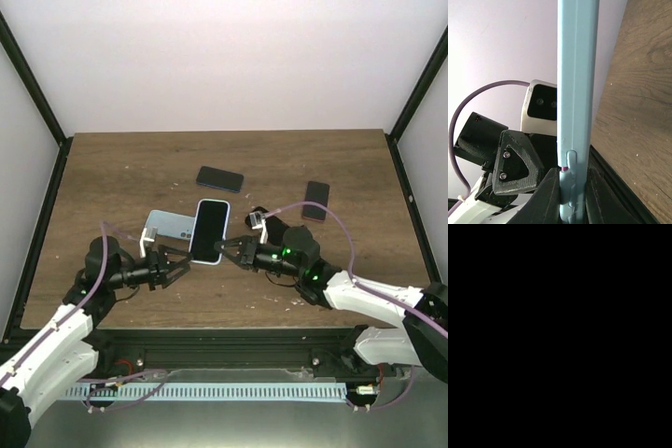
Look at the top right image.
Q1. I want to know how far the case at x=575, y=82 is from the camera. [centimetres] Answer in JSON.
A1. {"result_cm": 6.1}

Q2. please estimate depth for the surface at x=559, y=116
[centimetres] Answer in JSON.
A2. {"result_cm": 6.6}

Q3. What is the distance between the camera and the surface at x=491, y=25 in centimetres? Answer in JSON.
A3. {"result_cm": 60.7}

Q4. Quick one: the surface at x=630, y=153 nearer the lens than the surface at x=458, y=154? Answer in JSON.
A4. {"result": false}

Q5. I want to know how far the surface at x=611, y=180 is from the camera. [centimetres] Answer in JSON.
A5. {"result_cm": 45.8}

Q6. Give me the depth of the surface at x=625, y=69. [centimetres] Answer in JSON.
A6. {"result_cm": 50.4}

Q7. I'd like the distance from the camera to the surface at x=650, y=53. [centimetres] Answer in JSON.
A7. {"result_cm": 40.5}

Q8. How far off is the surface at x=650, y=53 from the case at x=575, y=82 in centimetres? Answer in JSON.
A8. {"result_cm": 41.2}

